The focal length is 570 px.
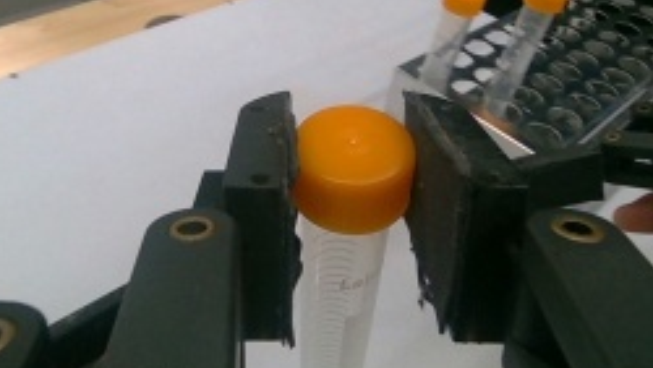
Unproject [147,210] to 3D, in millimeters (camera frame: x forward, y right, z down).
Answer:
(321, -103, 15)

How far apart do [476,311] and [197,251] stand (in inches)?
1.70

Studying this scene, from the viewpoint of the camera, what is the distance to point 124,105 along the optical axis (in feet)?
1.25

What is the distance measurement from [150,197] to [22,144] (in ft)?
0.31

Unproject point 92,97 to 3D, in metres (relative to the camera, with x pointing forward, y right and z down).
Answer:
(0.382, -0.163, -0.060)

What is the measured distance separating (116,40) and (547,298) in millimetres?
432

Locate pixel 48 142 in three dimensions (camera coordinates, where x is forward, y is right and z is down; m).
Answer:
(0.346, -0.176, -0.026)

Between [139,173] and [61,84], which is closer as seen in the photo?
[139,173]

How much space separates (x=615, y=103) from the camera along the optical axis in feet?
1.09

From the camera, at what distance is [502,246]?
8.2 cm

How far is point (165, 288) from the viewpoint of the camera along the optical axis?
0.06m

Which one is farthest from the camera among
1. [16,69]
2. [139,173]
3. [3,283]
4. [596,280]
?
[16,69]

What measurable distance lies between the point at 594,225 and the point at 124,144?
32.5 centimetres

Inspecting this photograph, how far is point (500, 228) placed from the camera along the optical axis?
81 mm

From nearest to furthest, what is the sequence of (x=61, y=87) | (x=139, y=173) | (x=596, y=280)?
(x=596, y=280) → (x=139, y=173) → (x=61, y=87)

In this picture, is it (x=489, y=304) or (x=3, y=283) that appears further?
(x=3, y=283)

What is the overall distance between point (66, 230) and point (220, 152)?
0.11m

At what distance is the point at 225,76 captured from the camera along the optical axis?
42.2cm

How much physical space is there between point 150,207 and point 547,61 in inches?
10.08

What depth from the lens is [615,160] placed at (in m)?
0.22

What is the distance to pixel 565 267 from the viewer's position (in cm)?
6.7

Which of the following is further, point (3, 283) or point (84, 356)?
point (3, 283)

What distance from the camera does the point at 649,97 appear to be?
376mm
